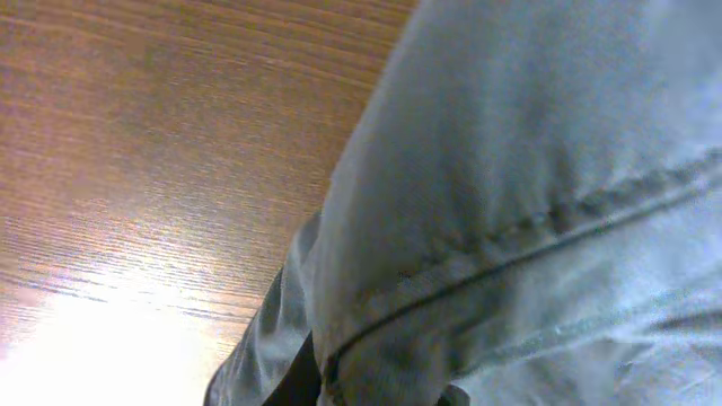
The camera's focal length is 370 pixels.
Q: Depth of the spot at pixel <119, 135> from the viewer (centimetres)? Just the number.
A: 21.3
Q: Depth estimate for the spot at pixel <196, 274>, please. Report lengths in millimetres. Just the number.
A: 233
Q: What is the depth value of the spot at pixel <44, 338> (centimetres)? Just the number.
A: 24.3
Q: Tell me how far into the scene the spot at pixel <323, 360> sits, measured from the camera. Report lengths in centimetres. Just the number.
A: 6.9
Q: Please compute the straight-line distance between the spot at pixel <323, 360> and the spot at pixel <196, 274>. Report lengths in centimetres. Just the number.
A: 19.3
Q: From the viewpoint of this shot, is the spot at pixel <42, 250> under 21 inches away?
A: yes
